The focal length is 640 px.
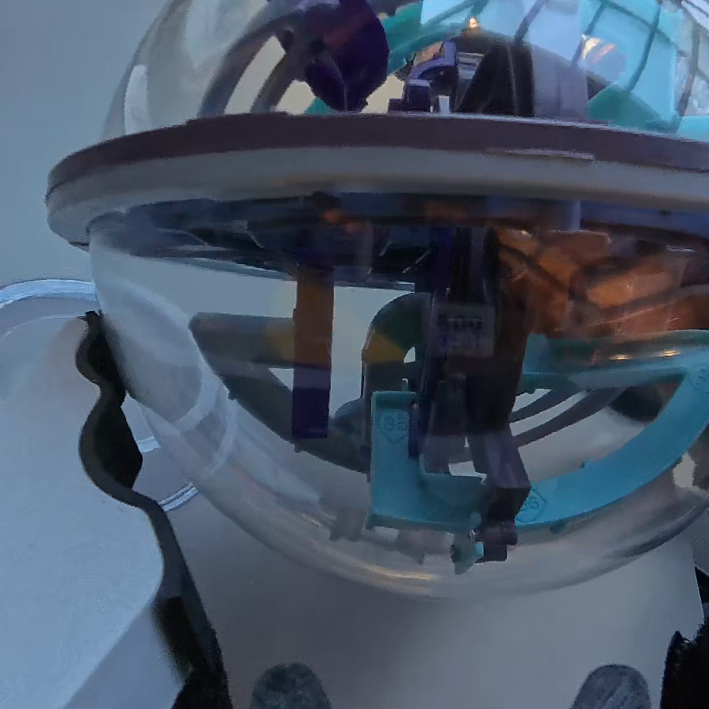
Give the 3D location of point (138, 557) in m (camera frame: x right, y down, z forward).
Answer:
(-0.023, 0.023, 0.079)

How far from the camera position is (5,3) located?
440mm

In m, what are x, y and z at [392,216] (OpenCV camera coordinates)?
(0.006, -0.018, 0.080)

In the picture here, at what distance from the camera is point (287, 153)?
0.08 m

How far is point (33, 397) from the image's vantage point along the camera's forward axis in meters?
0.11

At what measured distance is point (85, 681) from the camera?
6.7cm

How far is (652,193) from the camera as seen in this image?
0.227 ft

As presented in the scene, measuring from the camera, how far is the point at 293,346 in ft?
0.32

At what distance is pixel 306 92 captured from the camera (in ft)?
0.32

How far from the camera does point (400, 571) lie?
114 millimetres

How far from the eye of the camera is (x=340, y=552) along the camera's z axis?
11.5cm
